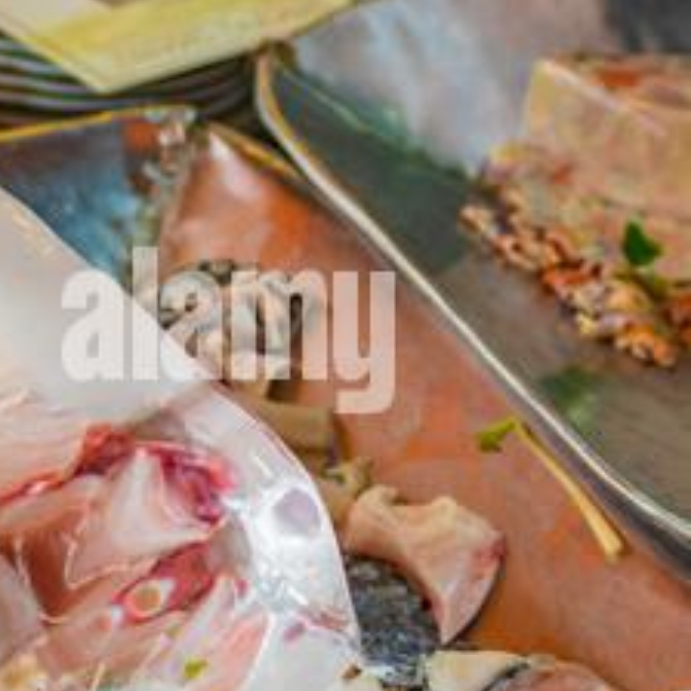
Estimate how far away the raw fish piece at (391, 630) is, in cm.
76.6
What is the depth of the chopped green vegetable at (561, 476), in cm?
81.9
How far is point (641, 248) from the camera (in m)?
1.090
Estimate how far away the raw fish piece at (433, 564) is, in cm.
79.2
